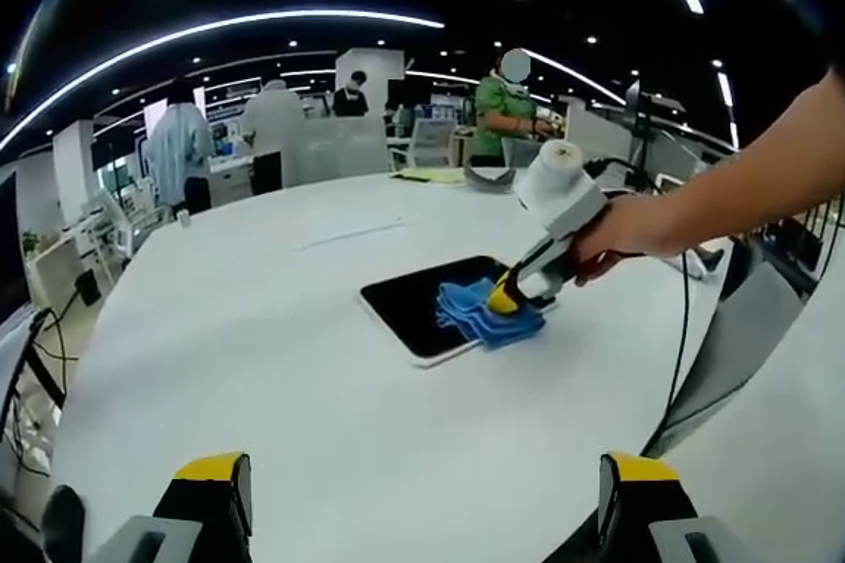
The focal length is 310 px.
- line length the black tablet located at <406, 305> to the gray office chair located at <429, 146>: 280.2 centimetres
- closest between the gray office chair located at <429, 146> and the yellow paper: The yellow paper
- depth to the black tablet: 39.3 centimetres
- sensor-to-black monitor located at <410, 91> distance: 388.9 centimetres
